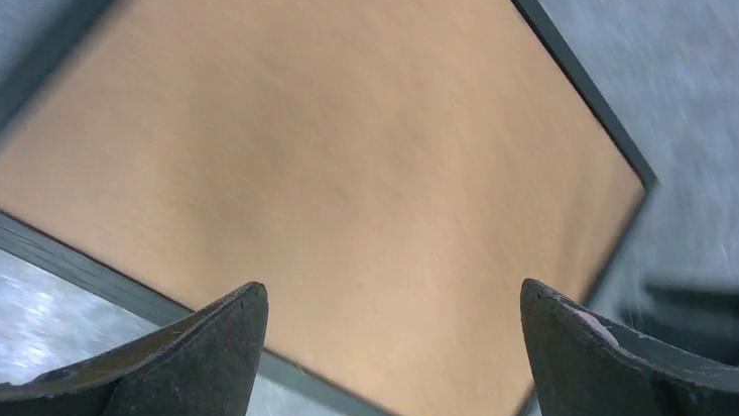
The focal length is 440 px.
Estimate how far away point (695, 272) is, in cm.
50.7
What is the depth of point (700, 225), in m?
0.50
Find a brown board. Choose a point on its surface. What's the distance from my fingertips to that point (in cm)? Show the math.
Where the fingertips would meet: at (392, 292), depth ≈ 14.9 cm
Brown board: at (342, 147), depth ≈ 28.5 cm
Ahead = object depth - fingertip depth = 28.5 - 14.9 = 13.6 cm
Right of the fingertips ≈ -3.4 cm
Down from the fingertips ≈ -7.7 cm
Straight-line distance = √(ahead² + right² + down²) = √(13.6² + (-3.4)² + (-7.7)²) = 16.0 cm
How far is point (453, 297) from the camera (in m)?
0.34
